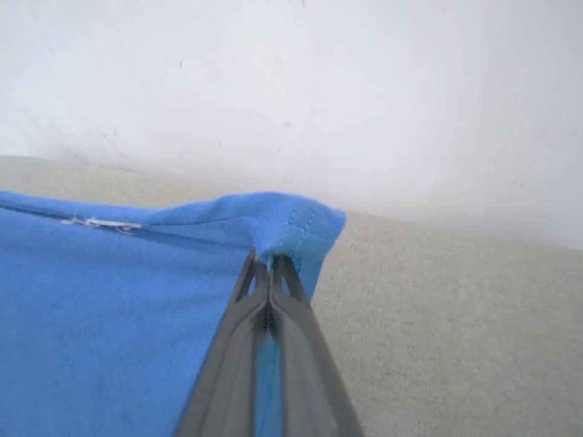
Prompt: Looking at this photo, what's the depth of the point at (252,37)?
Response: About 36.7 centimeters

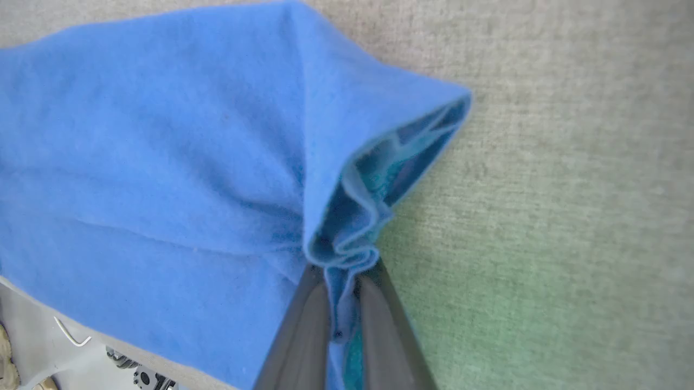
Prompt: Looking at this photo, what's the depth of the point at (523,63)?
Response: About 7.0 centimeters

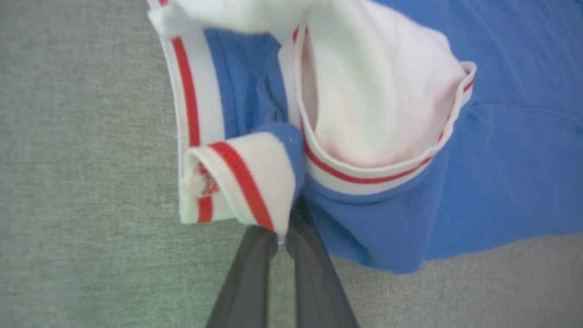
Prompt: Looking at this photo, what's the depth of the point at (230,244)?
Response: About 10.3 centimeters

